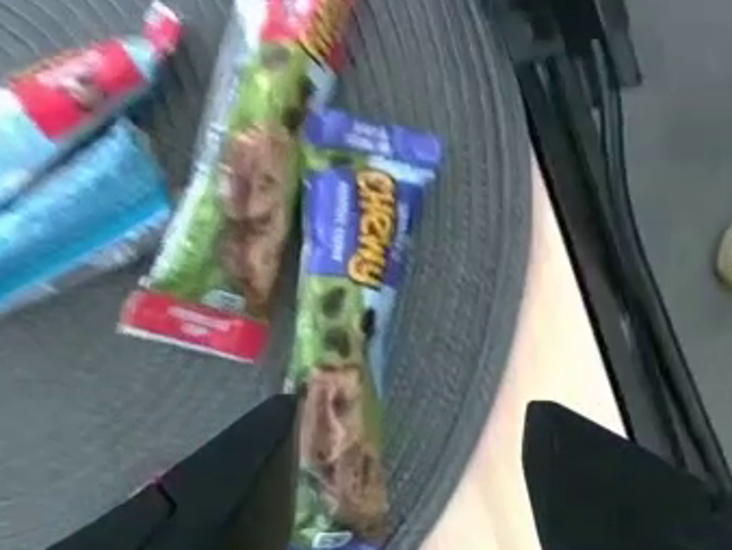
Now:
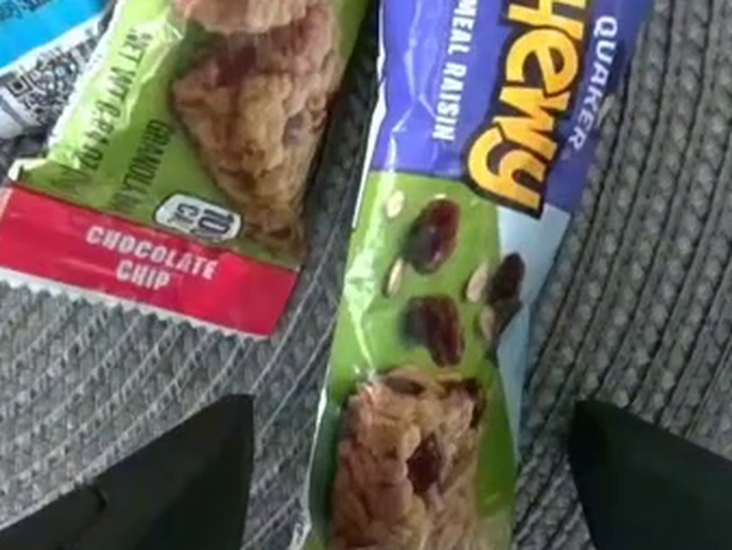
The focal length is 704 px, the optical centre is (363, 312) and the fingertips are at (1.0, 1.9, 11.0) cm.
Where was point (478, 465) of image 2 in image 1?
[363, 405]
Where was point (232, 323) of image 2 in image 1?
[235, 353]
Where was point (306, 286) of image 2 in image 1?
[272, 334]
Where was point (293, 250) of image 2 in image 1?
[266, 314]
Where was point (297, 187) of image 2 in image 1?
[269, 282]
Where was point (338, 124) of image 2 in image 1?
[287, 255]
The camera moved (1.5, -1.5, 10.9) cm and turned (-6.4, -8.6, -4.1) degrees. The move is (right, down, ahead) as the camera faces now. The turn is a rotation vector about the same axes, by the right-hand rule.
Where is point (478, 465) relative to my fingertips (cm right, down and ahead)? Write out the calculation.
Same point in image 1: (363, 405)
Lens distortion: small
With the camera's turn undone = (363, 405) rotated by (6.4, 8.6, 4.1) degrees = (465, 330)
Parallax in y = 330 - 465 = -135 px
Pixels from centre = 330 - 312 = 18 px
Depth = (focal length * move down - pixels from centre * move ahead) / parallax = (704 * (-1.5) - 18 * 10.9) / (-135) = (-1056 - 196.2) / (-135) = -1252.2 / (-135) = 9.3 cm
Right of the camera = (x - centre x) * depth / focal length = (478 - 363) * 9.3 / 704 = 1.5 cm
Down from the camera = (y - centre y) * depth / focal length = (465 - 312) * 9.3 / 704 = 2.0 cm
From the fingertips = (right, down, depth) - fingertips = (1.5, 2.0, 9.3) - (1.0, 1.9, 11.0) = (0.5, 0.1, -1.7) cm
Would closing now pinch that exact spot? yes
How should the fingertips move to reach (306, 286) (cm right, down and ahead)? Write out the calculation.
Same point in image 1: (272, 334)
Lens distortion: small
With the camera's turn undone = (272, 334) rotated by (6.4, 8.6, 4.1) degrees = (380, 253)
Parallax in x = 380 - 306 = 74 px
Pixels from centre = 380 - 363 = 17 px
Depth = (focal length * move right - pixels from centre * move ahead) / parallax = (704 * 1.5 - 17 * 10.9) / 74 = (1056 - 185.3) / 74 = 870.7 / 74 = 11.8 cm
Right of the camera = (x - centre x) * depth / focal length = (306 - 363) * 11.8 / 704 = -1.0 cm
Down from the camera = (y - centre y) * depth / focal length = (286 - 312) * 11.8 / 704 = -0.4 cm
From the fingertips = (right, down, depth) - fingertips = (-1.0, -0.4, 11.8) - (1.0, 1.9, 11.0) = (-2.0, -2.3, 0.8) cm
Would closing now pinch that exact spot? no
